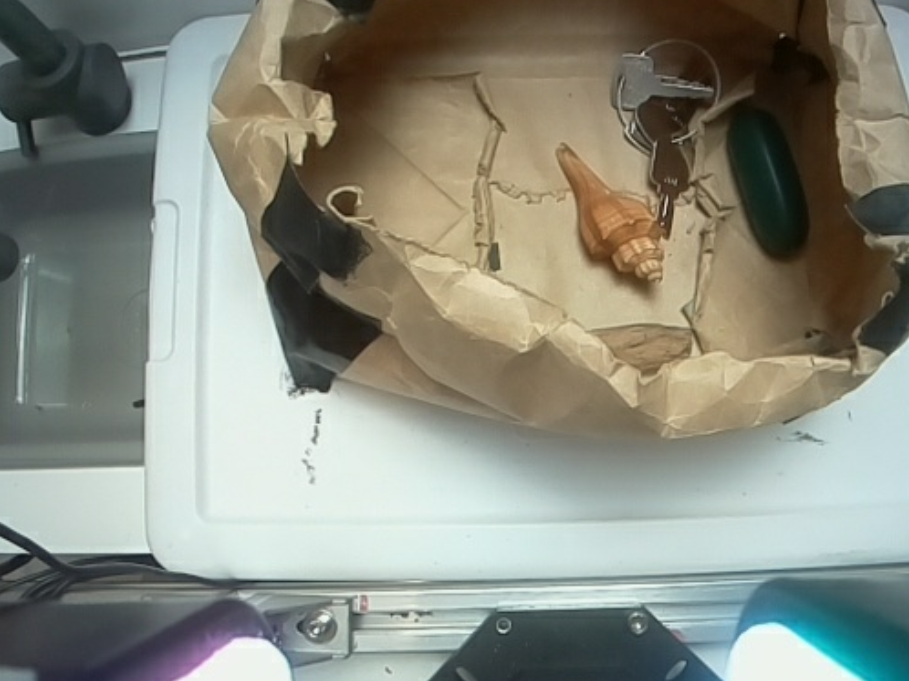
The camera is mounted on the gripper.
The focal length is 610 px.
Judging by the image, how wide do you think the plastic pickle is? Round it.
3 centimetres.

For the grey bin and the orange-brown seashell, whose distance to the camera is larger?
The grey bin.

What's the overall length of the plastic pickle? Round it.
8 centimetres.

